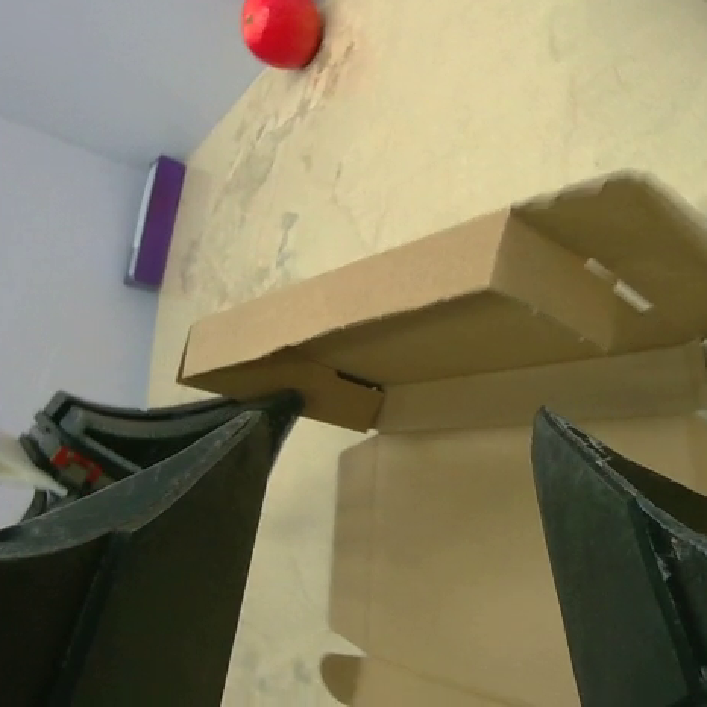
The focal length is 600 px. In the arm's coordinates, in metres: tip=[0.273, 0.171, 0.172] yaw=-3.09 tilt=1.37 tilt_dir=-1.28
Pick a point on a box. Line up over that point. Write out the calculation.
Box: at (574, 301)
Going straight down, the gripper lands at: (696, 486)
Offset right in the picture ≈ 0.020 m (measured in the arm's xy plane; from this camera angle, the point appears left of the landing spot)
Offset up in the picture ≈ 0.043 m
Picture right, in the arm's axes = (cos(yaw), sin(yaw)) = (cos(-3.09), sin(-3.09)) = (-0.999, -0.052)
Picture up, in the arm's axes = (-sin(yaw), cos(yaw)) = (0.052, -0.999)
Move = offset right × picture right + offset up × picture up = 0.020 × (-0.999, -0.052) + 0.043 × (0.052, -0.999) = (-0.018, -0.044) m
Target = tip + move = (0.273, 0.171) + (-0.018, -0.044) = (0.255, 0.127) m
Length of the move = √((-0.018)² + (-0.044)²) = 0.048 m
Lined up already (within 0.02 m)? 0.048 ≥ 0.02, so no
